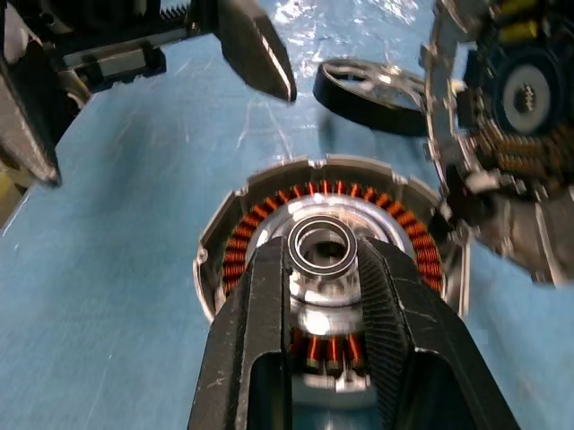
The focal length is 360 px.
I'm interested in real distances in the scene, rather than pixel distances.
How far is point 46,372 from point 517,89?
179 mm

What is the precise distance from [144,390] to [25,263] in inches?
3.50

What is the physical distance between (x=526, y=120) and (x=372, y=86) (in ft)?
0.410

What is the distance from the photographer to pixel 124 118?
236 millimetres

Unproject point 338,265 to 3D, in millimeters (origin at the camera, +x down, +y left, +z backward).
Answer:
(16, -18, -119)

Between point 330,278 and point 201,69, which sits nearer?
point 330,278

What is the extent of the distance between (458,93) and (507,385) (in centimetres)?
9.8

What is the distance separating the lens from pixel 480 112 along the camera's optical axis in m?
0.107

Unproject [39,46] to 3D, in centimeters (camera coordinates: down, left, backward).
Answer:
(-6.3, 9.1, -12.9)

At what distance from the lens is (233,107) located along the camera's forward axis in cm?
24.2

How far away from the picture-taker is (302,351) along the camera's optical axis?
10.4 centimetres

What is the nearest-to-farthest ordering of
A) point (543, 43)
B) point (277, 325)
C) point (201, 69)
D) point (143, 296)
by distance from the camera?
point (277, 325), point (543, 43), point (143, 296), point (201, 69)

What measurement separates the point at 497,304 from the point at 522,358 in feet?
0.068

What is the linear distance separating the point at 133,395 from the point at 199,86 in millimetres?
212

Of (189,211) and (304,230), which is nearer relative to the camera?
(304,230)

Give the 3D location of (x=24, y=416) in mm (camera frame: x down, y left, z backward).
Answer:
(68, 88, -119)

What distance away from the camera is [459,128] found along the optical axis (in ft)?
0.380

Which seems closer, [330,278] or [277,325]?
[277,325]

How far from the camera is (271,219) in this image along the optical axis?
0.139 metres

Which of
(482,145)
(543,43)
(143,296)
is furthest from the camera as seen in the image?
(143,296)

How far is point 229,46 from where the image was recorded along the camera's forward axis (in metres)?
0.144

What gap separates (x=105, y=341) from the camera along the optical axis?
5.37 inches

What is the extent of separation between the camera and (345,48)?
29.0cm
